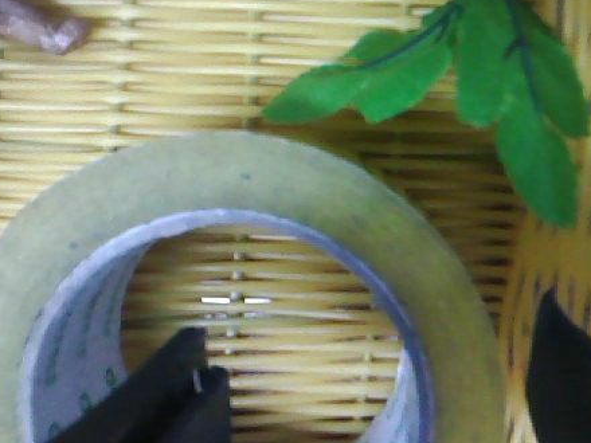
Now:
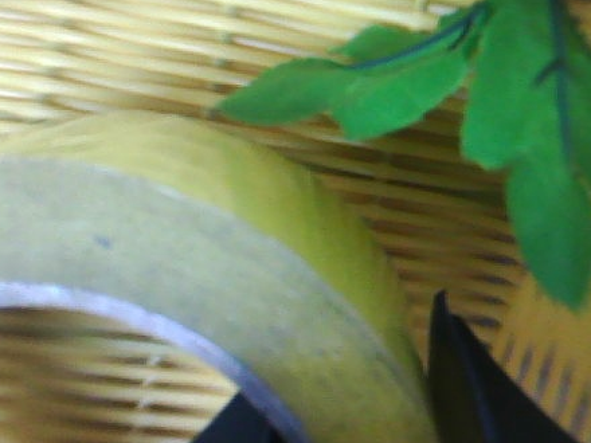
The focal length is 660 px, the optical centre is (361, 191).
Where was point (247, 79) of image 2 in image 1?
[277, 90]
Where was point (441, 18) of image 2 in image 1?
[423, 18]
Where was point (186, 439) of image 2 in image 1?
hidden
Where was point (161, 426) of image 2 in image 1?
hidden
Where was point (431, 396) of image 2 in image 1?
on the gripper
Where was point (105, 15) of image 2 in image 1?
[156, 56]
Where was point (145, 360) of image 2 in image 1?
hidden
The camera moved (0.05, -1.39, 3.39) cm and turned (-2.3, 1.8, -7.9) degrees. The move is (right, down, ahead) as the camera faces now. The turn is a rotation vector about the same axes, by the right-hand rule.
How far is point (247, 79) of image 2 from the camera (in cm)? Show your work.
In image 1: (277, 90)
Lens distortion: small
Corrected for the turn = (277, 90) rotated by (2.3, -1.8, 7.9) degrees = (272, 50)
Shift in y = 50 - 79 = -29 px
Pixels from centre = 50 - 191 = -141 px
Depth = (focal length * move down - pixels from centre * move ahead) / shift = (660 * (-1.39) - (-141) * 3.39) / (-29) = (-917.4 - (-477.99)) / (-29) = -439.41 / (-29) = 15.2 cm
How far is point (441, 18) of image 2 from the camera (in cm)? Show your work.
In image 1: (423, 18)
Lens distortion: small
Corrected for the turn = (423, 18) rotated by (2.3, -1.8, 7.9) degrees = (428, -1)
Shift in y = -1 - 18 = -19 px
Pixels from centre = -1 - 191 = -192 px
Depth = (focal length * move down - pixels from centre * move ahead) / shift = (660 * (-1.39) - (-192) * 3.39) / (-19) = (-917.4 - (-650.88)) / (-19) = -266.52 / (-19) = 14.0 cm
